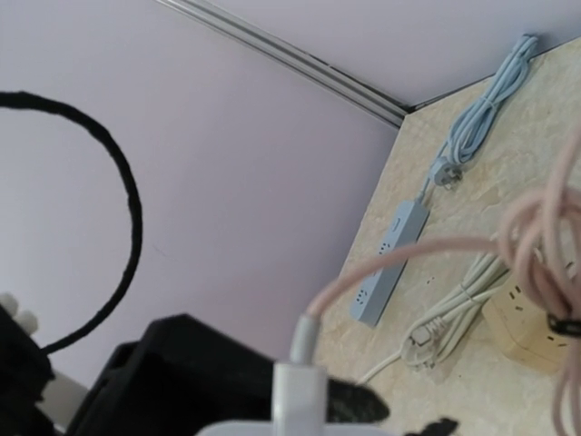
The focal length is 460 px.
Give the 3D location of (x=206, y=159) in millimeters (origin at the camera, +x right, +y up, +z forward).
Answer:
(-136, 101, 785)

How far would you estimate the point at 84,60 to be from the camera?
0.743 meters

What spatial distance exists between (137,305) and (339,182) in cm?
41.4

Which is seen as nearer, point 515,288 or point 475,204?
point 515,288

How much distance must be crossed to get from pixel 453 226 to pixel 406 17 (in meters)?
0.291

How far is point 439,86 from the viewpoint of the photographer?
714 millimetres

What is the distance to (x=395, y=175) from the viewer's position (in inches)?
29.90

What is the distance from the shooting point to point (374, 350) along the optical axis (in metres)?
0.572

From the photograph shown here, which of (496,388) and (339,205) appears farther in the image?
(339,205)

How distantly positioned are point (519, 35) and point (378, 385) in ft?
1.495

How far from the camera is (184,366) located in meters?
0.144

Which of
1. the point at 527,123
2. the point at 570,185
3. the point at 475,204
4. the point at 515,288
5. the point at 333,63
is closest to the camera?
the point at 515,288

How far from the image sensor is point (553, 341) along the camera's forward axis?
0.287 m

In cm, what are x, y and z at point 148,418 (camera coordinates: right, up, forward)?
(-4.6, -6.7, 14.4)

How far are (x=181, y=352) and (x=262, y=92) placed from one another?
718 millimetres

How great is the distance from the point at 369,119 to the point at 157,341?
768mm

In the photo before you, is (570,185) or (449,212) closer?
(570,185)

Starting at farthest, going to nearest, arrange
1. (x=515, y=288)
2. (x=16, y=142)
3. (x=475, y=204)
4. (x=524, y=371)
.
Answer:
(x=16, y=142) → (x=475, y=204) → (x=524, y=371) → (x=515, y=288)

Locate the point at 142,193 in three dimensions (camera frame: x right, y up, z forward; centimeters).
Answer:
(-24.1, 4.1, 75.6)

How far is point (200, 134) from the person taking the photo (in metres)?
0.784

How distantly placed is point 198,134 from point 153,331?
66.0 centimetres

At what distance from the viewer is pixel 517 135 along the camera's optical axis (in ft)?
1.573

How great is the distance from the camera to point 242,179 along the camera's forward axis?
0.797m
